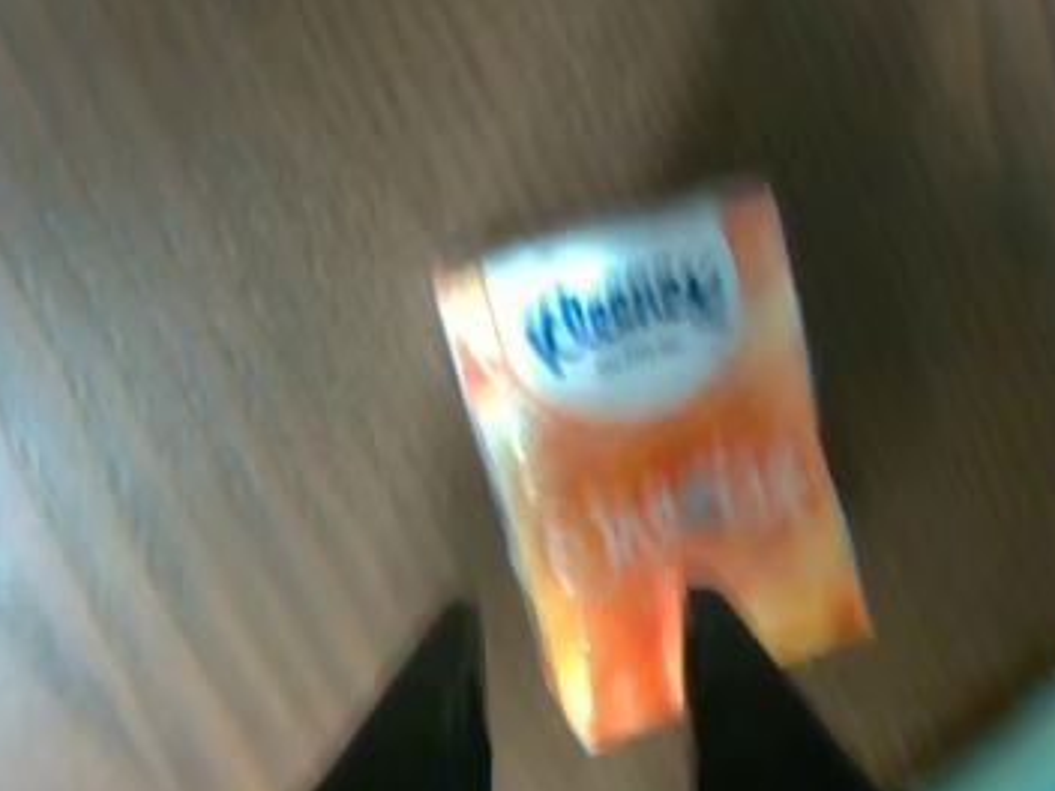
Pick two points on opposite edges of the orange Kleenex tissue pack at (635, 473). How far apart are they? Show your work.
Physical span ≈ 4.9 cm
Edge pixels: (502, 511), (814, 423)
Span in pixels = √((814 - 502)² + (511 - 423)²) = 324 px
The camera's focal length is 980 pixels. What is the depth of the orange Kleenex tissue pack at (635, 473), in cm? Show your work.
Distance = focal length × physical span / span in pixels = 980 × 4.9 / 324 = 14.8 cm
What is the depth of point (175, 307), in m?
0.150
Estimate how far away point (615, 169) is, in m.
0.169
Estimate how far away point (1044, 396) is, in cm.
20.1
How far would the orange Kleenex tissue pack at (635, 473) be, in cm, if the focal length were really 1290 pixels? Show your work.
Distance = focal length × physical span / span in pixels = 1290 × 4.9 / 324 = 19.5 cm
